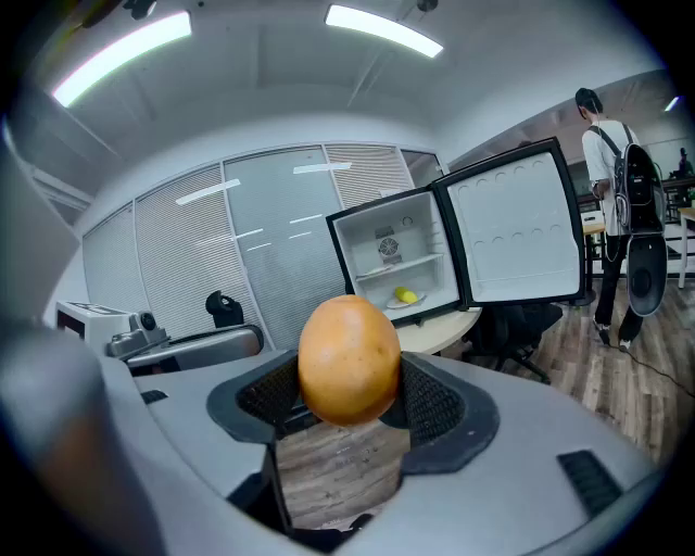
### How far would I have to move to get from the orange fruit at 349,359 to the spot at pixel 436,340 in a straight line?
About 487 mm

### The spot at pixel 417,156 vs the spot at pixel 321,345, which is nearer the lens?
The spot at pixel 321,345

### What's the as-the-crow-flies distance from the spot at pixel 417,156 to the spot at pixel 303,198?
About 2073 mm

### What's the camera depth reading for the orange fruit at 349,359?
About 72 mm

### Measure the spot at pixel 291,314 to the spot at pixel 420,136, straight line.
About 3261 mm

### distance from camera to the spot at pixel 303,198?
About 1540 mm

